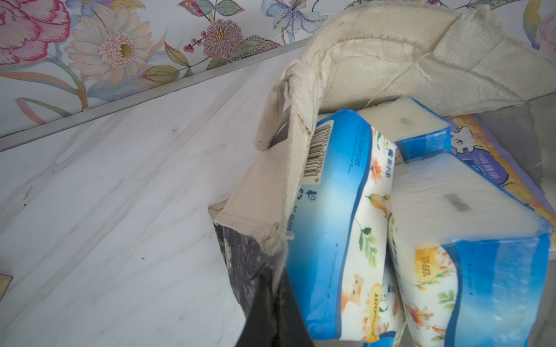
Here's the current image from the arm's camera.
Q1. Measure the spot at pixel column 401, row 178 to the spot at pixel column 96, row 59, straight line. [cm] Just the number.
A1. 46.7

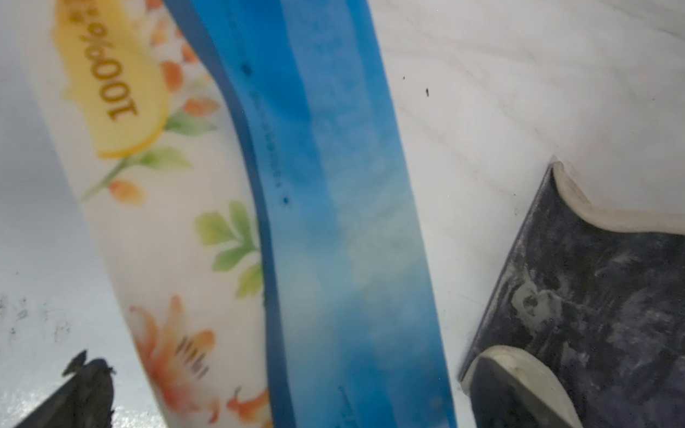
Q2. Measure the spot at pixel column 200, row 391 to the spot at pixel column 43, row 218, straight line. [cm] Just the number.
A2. 9.9

